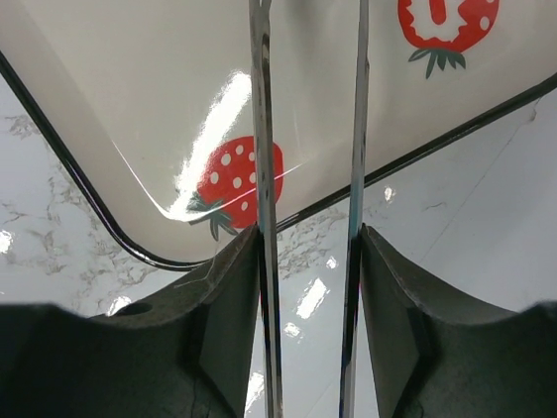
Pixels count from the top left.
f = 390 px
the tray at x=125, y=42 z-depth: 19.7 cm.
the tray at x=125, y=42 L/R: Left.
